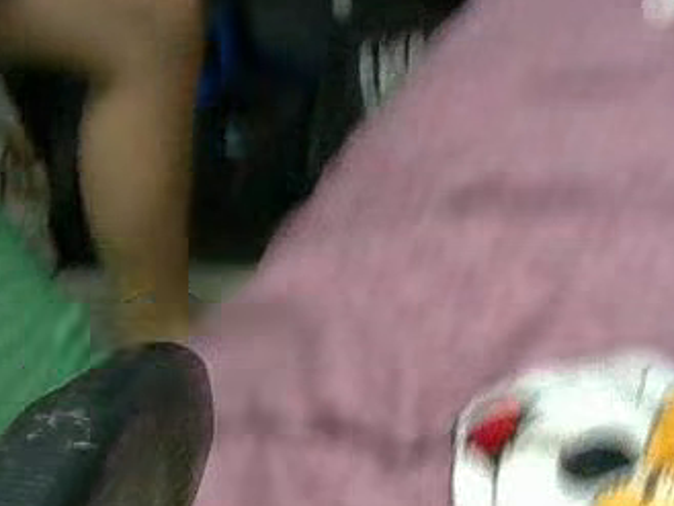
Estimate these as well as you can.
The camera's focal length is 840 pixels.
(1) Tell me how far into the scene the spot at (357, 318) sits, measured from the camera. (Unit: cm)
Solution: Its depth is about 29.5 centimeters.
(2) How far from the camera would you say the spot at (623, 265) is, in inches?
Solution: About 11.1 inches from the camera.
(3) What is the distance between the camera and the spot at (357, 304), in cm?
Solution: Somewhere near 30.3 centimeters.
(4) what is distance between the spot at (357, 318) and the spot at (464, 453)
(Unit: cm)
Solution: It comes to 8.4 centimeters.
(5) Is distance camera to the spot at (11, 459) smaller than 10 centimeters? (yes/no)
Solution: yes
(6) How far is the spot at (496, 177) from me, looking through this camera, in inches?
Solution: Roughly 14.5 inches.
